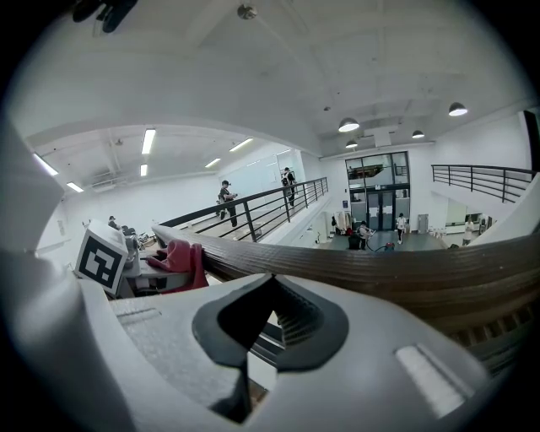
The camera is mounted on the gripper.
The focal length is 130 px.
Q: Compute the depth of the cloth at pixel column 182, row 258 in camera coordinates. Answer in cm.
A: 17.0
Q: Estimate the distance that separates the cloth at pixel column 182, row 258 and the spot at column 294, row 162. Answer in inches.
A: 194.1
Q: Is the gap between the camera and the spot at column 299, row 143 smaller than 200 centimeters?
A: No.
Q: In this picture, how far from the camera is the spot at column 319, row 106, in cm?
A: 338.8
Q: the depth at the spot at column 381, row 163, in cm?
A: 535.4
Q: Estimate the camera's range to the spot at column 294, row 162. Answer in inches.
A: 181.0
